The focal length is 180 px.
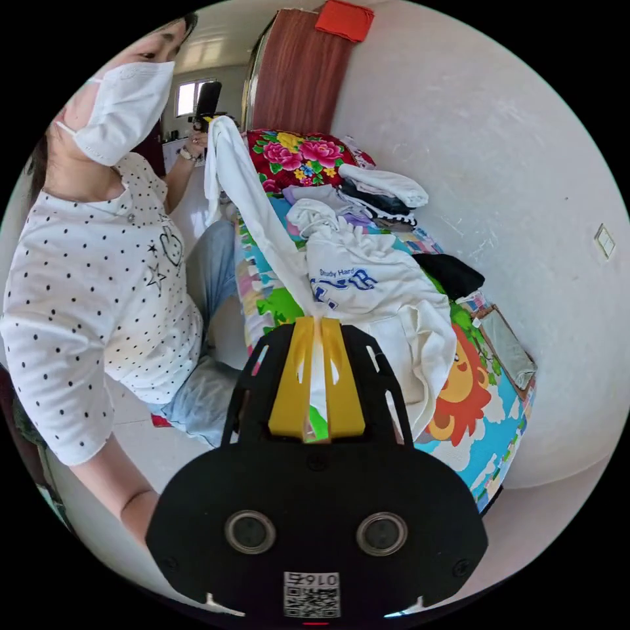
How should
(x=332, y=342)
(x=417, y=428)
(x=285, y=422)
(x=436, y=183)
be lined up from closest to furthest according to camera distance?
1. (x=285, y=422)
2. (x=332, y=342)
3. (x=417, y=428)
4. (x=436, y=183)

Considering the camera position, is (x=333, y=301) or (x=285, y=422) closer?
(x=285, y=422)

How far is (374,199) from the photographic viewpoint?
746 millimetres

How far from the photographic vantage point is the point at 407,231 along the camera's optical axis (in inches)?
35.47

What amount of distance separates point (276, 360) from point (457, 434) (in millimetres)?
492

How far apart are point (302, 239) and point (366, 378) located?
0.629 m

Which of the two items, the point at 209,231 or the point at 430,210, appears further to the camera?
the point at 430,210

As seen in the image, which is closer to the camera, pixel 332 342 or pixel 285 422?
pixel 285 422

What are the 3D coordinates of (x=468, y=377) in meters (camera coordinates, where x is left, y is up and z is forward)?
(-0.438, -0.168, 0.420)

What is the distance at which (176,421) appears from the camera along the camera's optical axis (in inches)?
14.30

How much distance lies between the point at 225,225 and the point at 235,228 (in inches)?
1.79

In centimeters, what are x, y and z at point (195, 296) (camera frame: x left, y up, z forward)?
(45.1, 8.6, 59.5)

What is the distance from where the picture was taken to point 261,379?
74 millimetres

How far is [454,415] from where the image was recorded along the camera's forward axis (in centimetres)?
34.5

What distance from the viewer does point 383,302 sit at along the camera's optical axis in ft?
1.600

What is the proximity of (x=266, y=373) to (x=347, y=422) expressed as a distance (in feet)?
0.128

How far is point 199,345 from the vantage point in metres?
0.470

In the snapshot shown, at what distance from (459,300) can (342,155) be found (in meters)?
1.065

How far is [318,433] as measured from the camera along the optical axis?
0.285m

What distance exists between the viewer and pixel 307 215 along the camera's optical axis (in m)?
0.660

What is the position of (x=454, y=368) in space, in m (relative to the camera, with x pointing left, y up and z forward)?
(-0.385, -0.137, 0.430)

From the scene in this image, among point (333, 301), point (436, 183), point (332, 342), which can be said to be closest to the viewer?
point (332, 342)

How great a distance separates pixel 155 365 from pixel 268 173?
95.4 cm
